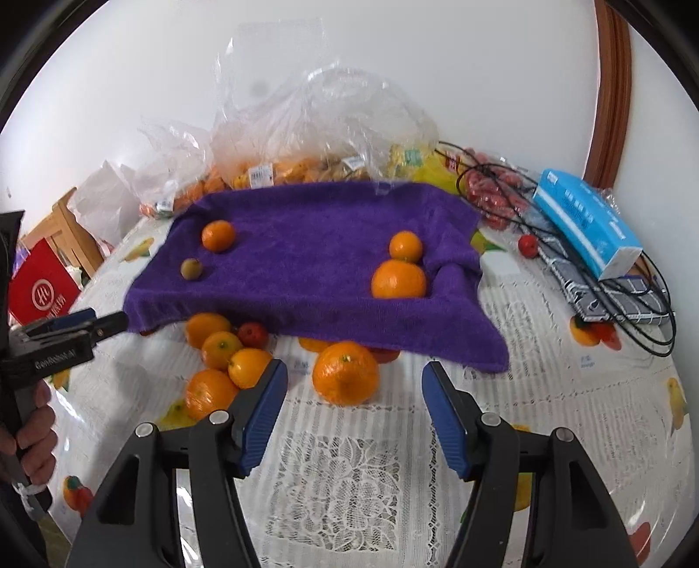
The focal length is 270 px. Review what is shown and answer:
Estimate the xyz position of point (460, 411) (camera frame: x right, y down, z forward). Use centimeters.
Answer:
(3.4, 3.8, 7.8)

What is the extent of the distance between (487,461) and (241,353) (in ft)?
0.531

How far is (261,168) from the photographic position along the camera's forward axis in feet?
1.283

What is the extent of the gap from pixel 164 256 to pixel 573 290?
0.452 metres

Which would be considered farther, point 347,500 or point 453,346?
point 453,346

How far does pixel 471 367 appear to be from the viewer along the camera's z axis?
0.601 ft

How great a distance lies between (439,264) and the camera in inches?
8.59

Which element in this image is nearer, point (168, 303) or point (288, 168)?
point (168, 303)

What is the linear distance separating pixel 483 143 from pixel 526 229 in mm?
242

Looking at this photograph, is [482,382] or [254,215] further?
[254,215]

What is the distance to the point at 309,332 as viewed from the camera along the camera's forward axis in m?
0.207

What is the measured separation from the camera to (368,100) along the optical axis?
0.337 meters

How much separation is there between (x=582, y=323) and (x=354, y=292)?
9.01 inches

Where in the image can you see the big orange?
(344,372)

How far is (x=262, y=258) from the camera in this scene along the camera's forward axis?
0.282 meters

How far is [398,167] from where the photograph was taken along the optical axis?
0.339 m

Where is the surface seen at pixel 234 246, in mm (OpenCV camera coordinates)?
(-147, -62, 303)

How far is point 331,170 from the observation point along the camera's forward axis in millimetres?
377
